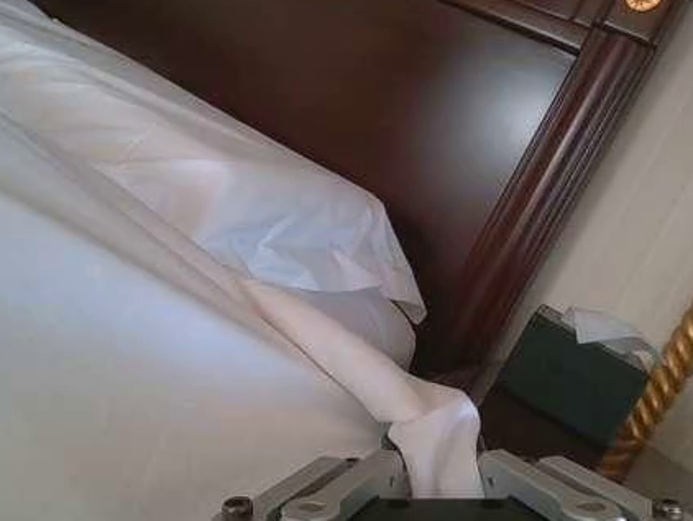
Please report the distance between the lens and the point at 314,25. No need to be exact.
40 in
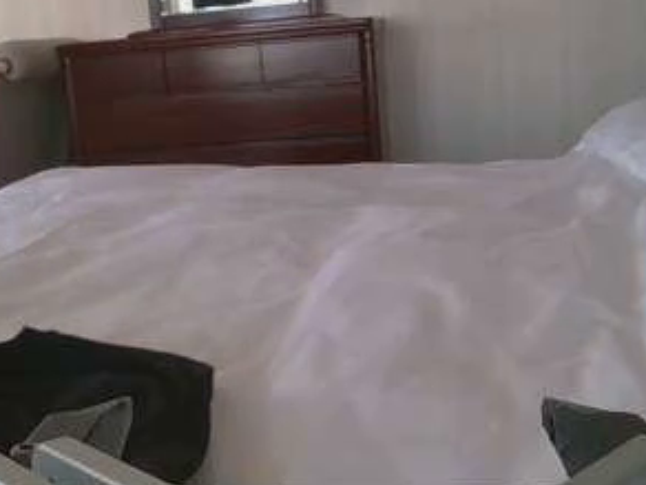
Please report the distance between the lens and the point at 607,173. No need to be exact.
49 in
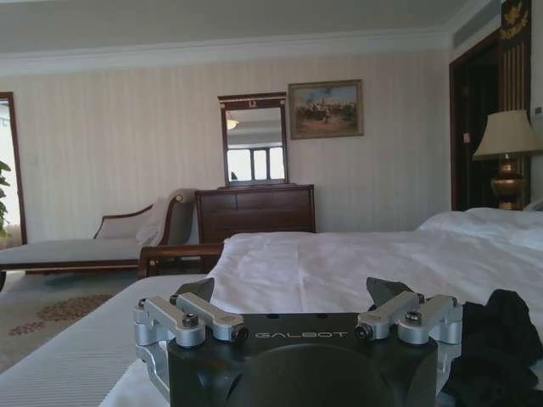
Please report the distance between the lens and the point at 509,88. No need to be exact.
103 in
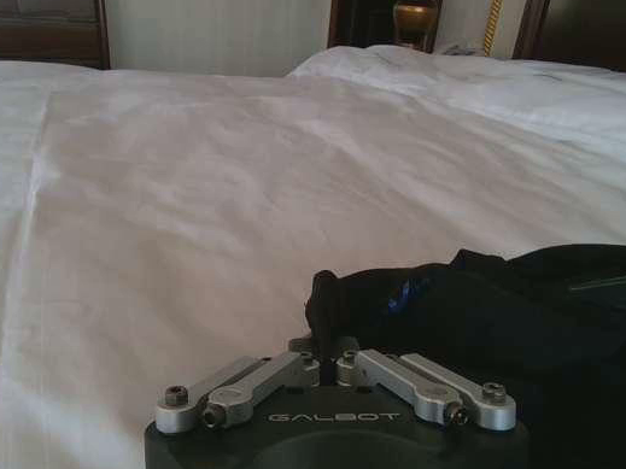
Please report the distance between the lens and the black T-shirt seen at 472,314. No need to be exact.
10 in
